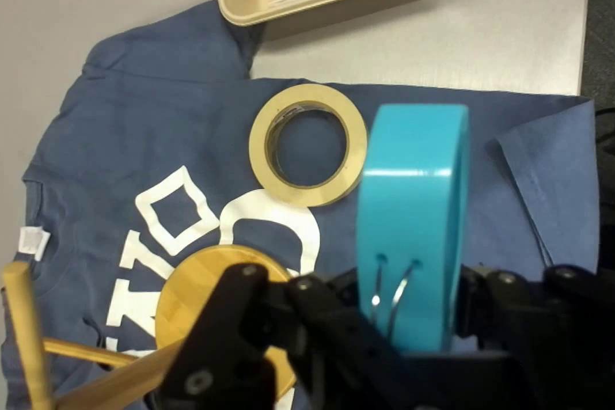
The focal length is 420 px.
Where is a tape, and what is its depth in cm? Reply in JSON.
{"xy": [308, 194], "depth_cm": 37.6}
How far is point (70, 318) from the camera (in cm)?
45.4
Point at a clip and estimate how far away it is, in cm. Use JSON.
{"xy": [406, 220], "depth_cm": 11.6}
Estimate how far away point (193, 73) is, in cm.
43.4
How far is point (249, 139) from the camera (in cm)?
41.4
